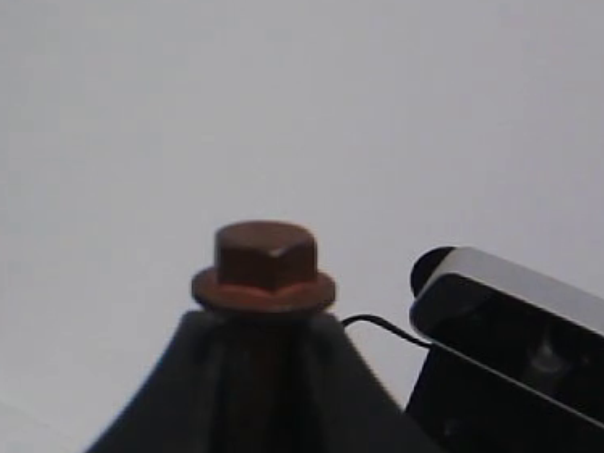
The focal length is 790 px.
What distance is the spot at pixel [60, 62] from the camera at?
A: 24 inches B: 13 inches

A

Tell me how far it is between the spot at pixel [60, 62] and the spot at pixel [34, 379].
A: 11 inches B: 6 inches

A

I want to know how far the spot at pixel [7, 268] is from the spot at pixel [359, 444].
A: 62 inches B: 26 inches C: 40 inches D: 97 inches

B

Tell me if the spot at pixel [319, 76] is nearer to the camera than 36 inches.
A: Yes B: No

A

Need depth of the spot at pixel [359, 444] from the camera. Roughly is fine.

3 inches

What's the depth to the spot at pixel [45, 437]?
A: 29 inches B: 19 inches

A

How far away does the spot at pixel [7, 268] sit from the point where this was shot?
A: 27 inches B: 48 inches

A

